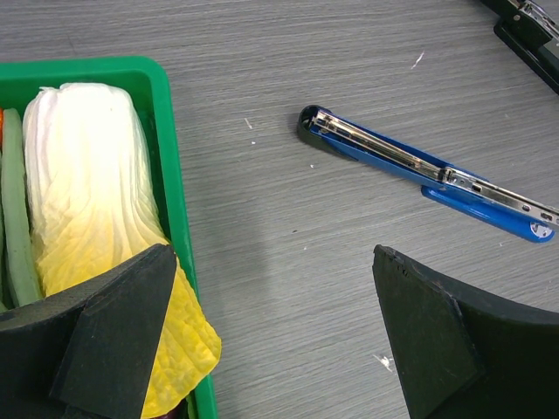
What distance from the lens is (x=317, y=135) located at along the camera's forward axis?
28.8cm

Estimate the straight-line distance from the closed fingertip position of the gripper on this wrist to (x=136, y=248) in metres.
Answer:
0.093

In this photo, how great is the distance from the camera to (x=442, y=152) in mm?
337

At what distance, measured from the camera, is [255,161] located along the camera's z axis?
0.297m

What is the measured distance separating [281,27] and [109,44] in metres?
0.150

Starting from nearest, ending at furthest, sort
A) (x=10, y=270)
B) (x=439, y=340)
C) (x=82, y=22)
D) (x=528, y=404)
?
(x=528, y=404)
(x=439, y=340)
(x=10, y=270)
(x=82, y=22)

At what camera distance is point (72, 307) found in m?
0.079

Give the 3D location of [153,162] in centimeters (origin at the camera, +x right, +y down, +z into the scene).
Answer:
(-9.5, -3.6, 25.5)

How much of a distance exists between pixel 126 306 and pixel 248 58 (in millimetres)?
262

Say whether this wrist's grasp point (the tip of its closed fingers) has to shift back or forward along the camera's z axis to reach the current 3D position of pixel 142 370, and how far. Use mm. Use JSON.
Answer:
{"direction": "back", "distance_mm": 36}

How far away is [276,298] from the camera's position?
0.290 metres

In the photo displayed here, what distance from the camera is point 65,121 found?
202 mm

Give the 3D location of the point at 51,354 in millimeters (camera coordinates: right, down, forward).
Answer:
(-46, 29, 68)

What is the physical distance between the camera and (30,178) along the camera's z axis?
0.652 feet

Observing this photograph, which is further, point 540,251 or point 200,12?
point 540,251

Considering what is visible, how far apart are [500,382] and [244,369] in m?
0.244

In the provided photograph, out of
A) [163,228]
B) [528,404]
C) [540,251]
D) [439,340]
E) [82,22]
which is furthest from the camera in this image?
[540,251]

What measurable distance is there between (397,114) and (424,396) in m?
0.283

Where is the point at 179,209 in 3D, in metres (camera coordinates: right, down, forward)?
(-0.065, -0.001, 0.220)

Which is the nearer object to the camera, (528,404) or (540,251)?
(528,404)

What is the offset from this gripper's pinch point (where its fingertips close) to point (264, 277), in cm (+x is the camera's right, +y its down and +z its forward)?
(-1.0, 3.7, 14.0)

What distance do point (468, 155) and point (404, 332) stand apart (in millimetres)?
289

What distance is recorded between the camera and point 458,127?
1.128ft

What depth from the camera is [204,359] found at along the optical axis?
7.01 inches

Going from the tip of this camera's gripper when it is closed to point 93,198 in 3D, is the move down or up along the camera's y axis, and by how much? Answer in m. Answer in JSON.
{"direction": "up", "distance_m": 0.026}

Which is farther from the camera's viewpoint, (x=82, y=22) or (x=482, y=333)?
(x=82, y=22)

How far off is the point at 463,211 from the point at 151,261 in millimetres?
309
